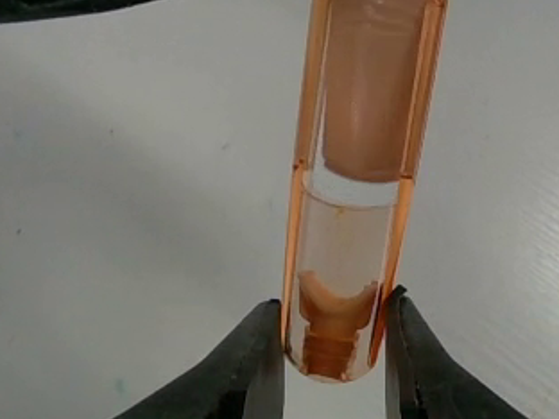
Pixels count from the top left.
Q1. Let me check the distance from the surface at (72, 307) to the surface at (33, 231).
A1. Somewhere around 4.3cm.

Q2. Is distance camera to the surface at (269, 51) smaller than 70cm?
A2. yep

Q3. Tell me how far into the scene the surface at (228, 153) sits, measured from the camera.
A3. That's 34.4cm.

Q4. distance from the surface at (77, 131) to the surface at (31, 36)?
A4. 6.1cm or so.

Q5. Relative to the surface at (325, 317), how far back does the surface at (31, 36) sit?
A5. 23.3cm more distance.

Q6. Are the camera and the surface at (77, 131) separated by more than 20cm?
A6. yep

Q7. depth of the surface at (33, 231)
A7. 35.3cm.

